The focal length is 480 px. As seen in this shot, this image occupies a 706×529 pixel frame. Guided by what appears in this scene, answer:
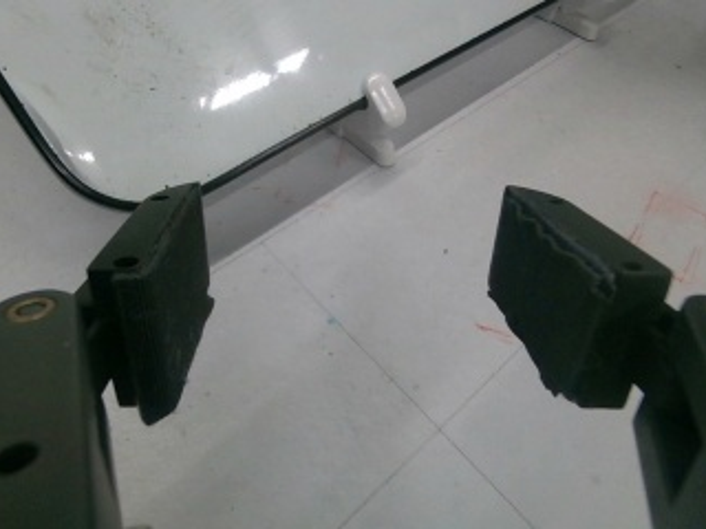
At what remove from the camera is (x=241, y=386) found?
0.151 m

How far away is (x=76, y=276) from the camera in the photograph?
0.167m

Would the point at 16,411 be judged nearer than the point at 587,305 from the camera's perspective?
Yes

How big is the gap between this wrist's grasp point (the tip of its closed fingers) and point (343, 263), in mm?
74

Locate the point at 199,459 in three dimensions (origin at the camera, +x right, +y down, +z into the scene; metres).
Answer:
(-0.045, 0.057, 0.137)

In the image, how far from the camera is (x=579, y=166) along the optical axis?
8.91 inches

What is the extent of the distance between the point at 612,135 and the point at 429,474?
19.0 centimetres

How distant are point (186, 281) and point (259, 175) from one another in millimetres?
118

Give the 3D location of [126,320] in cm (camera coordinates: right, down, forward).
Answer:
(-3.7, 0.9, 7.6)

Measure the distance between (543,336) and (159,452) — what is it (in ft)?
0.363

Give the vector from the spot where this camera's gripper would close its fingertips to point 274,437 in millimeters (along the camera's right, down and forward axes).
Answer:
(-21, 57, 35)

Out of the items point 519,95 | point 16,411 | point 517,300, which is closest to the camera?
point 16,411

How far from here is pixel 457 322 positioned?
17.3cm

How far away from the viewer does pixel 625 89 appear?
264mm

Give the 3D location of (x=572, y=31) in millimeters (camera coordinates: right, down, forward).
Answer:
(129, -138, 291)

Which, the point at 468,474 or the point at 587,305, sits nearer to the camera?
the point at 587,305

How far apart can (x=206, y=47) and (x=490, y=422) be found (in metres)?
0.154

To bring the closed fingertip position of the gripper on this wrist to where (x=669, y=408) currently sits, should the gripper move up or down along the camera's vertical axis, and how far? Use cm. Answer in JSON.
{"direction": "down", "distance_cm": 2.6}

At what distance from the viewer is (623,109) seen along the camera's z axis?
0.833ft

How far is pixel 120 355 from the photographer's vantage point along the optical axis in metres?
0.079

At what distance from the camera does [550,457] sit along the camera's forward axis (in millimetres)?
150

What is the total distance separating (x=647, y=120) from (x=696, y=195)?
51 mm

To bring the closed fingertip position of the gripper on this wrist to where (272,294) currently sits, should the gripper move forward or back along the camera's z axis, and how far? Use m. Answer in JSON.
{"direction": "forward", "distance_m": 0.063}

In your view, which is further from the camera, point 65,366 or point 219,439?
point 219,439

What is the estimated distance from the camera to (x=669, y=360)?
7.5 centimetres

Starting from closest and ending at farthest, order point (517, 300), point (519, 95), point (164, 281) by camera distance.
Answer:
point (164, 281)
point (517, 300)
point (519, 95)

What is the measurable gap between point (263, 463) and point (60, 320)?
8.7 centimetres
